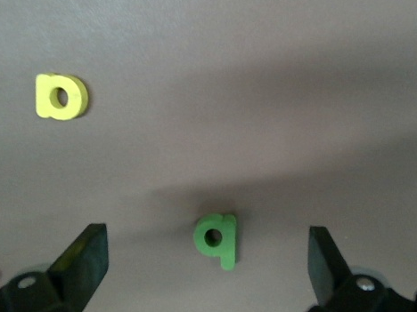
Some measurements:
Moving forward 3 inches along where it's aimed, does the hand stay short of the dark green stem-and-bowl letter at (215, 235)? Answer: no
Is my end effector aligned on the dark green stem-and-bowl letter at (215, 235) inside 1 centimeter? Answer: no
